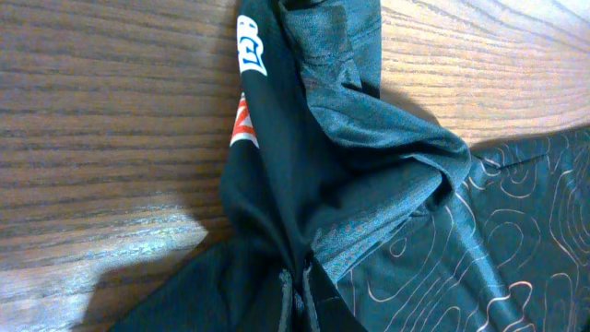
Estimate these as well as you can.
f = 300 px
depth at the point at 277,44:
12.9 cm
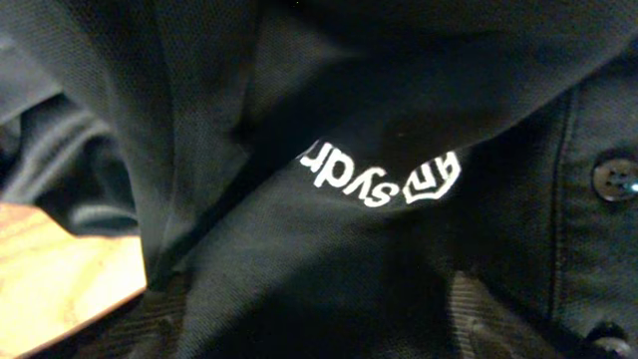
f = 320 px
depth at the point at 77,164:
14.7 cm
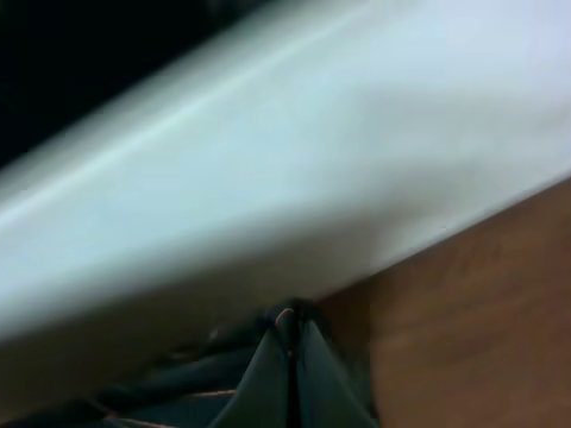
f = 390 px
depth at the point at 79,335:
49.3 cm
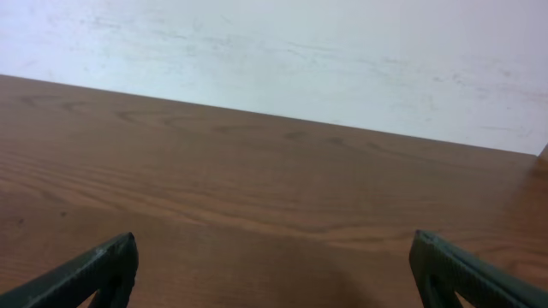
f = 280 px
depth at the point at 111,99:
58.2 cm
